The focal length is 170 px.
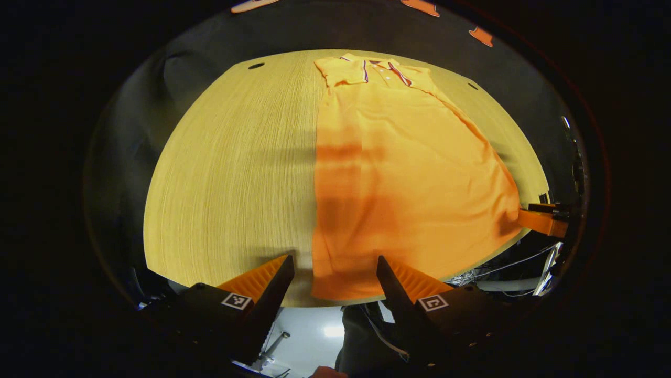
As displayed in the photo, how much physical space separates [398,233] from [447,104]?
1.039ft

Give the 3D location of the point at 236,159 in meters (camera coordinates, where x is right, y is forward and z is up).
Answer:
(-0.130, 0.188, 0.048)

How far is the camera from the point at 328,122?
0.688ft

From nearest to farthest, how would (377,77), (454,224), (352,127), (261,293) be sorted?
(261,293) < (454,224) < (352,127) < (377,77)

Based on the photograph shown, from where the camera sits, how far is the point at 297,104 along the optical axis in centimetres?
22.6

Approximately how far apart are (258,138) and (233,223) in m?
0.131

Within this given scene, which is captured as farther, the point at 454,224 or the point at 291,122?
the point at 291,122

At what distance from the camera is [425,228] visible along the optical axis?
160 millimetres

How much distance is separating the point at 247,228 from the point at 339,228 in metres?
0.099

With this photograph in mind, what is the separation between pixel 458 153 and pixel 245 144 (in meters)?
0.308

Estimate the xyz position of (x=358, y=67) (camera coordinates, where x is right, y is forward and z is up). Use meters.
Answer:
(0.051, 0.281, 0.323)

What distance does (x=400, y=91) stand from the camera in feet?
0.801

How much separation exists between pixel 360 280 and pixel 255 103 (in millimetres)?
335

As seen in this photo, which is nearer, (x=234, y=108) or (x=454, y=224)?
(x=454, y=224)

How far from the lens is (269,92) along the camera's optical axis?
0.799 ft

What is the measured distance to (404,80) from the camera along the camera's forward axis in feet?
0.869

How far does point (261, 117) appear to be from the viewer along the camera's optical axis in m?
0.215

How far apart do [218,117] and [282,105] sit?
12.8 cm

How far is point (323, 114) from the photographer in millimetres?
216

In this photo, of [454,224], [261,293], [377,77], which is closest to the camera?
[261,293]

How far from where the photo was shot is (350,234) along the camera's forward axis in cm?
16.0

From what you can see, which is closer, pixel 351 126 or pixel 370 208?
pixel 370 208

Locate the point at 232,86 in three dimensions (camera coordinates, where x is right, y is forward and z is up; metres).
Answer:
(-0.252, 0.269, 0.292)
